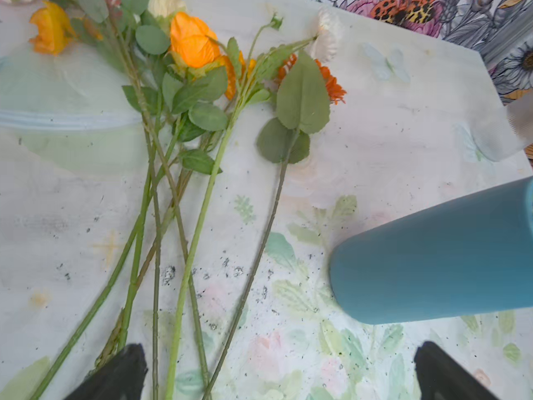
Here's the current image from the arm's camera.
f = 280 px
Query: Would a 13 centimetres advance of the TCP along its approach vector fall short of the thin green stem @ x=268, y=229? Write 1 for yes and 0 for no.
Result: 1
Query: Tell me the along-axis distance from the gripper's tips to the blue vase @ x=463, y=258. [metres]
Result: Around 0.09 metres forward.
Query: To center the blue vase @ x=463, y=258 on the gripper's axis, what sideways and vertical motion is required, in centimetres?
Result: To line the gripper up with the blue vase @ x=463, y=258 in its own frame, it should move 12 centimetres to the right and 3 centimetres down.
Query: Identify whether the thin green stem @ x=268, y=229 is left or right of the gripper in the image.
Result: The answer is left.
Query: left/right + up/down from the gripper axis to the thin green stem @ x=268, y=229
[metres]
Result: It's 0.01 metres to the left and 0.09 metres down in the gripper's frame.
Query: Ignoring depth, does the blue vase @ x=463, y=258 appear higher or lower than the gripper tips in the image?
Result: In the image, the blue vase @ x=463, y=258 appears higher than the gripper tips.
